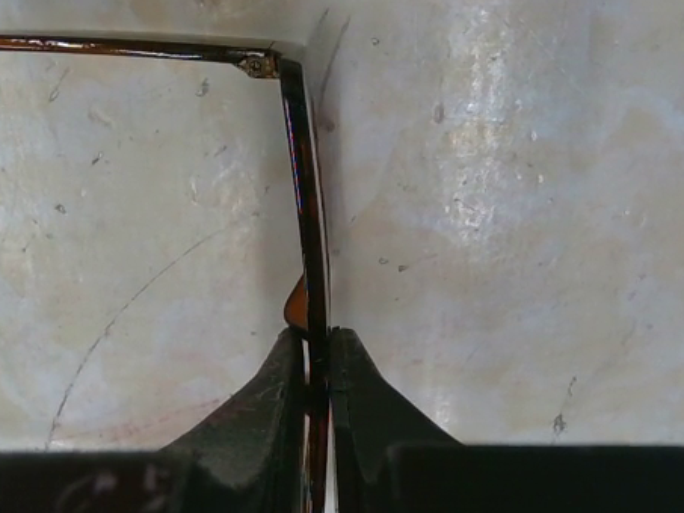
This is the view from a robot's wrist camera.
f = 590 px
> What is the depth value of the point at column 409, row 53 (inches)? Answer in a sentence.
The point at column 409, row 53 sits 5.5 in from the camera.
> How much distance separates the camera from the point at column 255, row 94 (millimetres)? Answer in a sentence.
From where the picture was taken, the point at column 255, row 94 is about 142 mm away.
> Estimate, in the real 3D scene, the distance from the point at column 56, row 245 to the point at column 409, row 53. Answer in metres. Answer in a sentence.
The distance from the point at column 56, row 245 to the point at column 409, row 53 is 0.104 m.
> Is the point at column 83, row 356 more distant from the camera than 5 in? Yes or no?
yes
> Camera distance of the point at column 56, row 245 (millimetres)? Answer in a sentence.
The point at column 56, row 245 is at a depth of 158 mm.
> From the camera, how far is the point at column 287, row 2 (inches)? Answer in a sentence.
The point at column 287, row 2 has a depth from the camera of 5.3 in.
